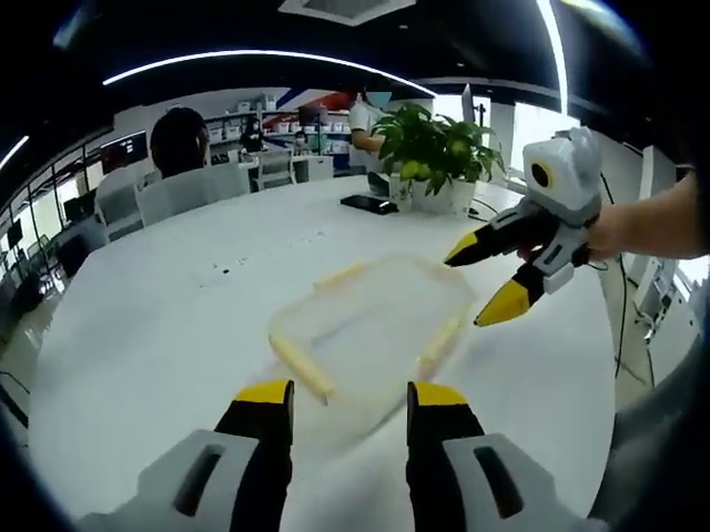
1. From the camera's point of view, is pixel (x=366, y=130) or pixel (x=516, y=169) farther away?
It would be pixel (x=516, y=169).
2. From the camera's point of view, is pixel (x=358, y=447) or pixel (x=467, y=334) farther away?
It would be pixel (x=467, y=334).
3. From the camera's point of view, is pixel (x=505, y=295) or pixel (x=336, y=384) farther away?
It would be pixel (x=336, y=384).
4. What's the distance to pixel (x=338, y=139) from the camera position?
4621mm.
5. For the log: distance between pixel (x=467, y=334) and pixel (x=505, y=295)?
Around 105mm.
